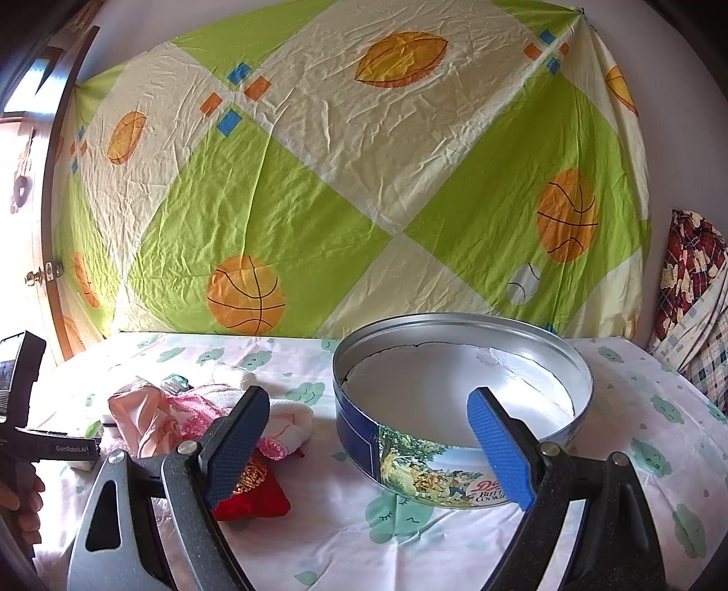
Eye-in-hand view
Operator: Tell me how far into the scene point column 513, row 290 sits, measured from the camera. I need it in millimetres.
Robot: about 417 millimetres
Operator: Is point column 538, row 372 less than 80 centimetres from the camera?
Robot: yep
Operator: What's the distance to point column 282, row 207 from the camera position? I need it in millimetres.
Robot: about 376 millimetres
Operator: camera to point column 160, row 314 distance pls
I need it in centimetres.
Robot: about 47 centimetres
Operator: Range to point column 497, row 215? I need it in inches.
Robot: about 15 inches
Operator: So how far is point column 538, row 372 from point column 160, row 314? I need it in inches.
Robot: about 27 inches
